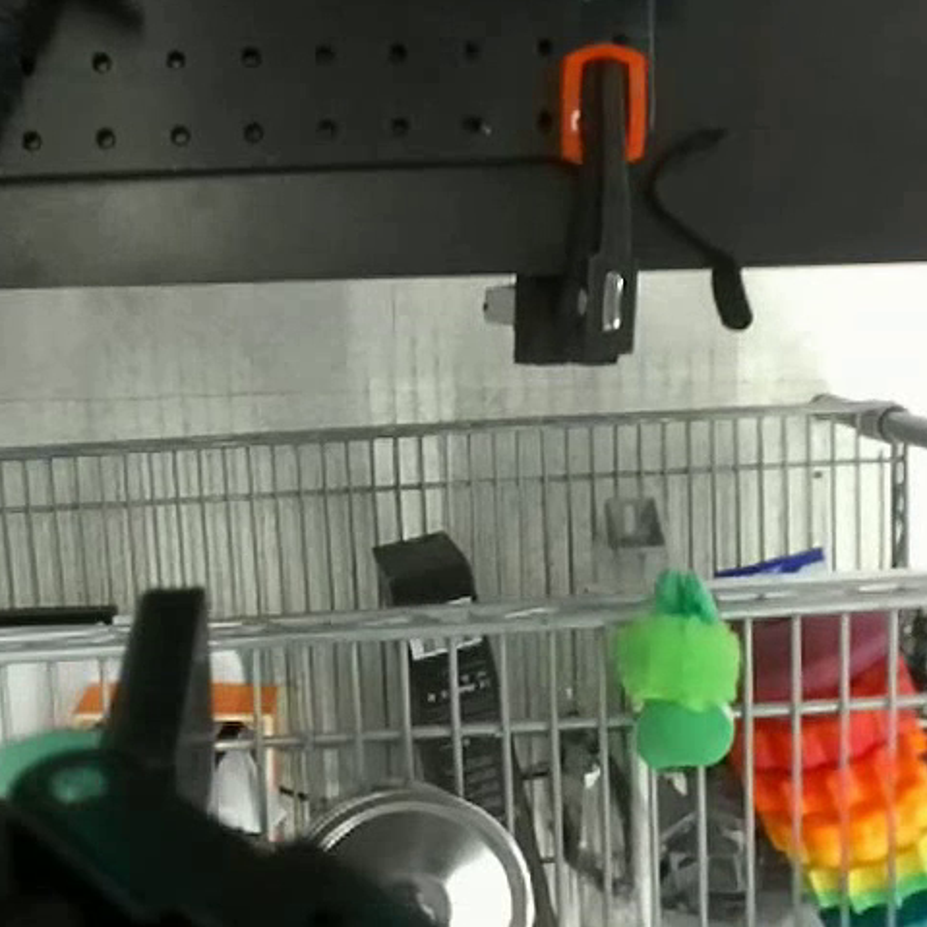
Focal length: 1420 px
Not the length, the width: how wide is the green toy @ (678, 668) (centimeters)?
4.6cm
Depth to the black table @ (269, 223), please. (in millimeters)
The camera is 513mm from the black table @ (269, 223).
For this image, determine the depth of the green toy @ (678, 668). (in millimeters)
I'd estimate 541mm.
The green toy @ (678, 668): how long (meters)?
My estimate is 0.076m.
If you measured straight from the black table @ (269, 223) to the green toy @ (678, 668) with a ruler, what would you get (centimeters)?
~22.7cm
